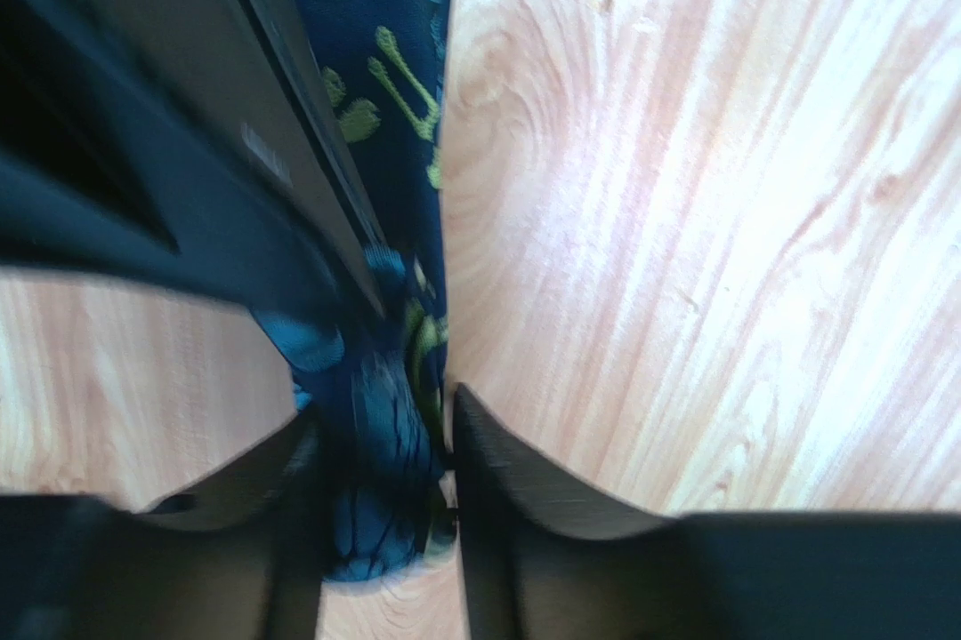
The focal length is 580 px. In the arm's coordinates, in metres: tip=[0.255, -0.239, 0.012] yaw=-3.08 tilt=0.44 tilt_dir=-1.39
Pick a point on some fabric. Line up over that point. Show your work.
Fabric: at (366, 370)
Where the gripper would land: (396, 398)
Offset right in the picture ≈ -0.004 m
Offset up in the picture ≈ 0.023 m
Picture right, in the arm's axes = (cos(yaw), sin(yaw)) = (cos(-3.08), sin(-3.08)) = (-0.998, -0.062)
Picture up, in the arm's axes = (-sin(yaw), cos(yaw)) = (0.062, -0.998)
Move = offset right * picture right + offset up * picture up = -0.004 * (-0.998, -0.062) + 0.023 * (0.062, -0.998) = (0.005, -0.023) m
Goal = tip + move = (0.255, -0.239) + (0.005, -0.023) = (0.260, -0.262) m
Length of the move = sqrt(0.005^2 + (-0.023)^2) = 0.024 m
Already lined up (within 0.02 m)? 0.024 >= 0.02, so no
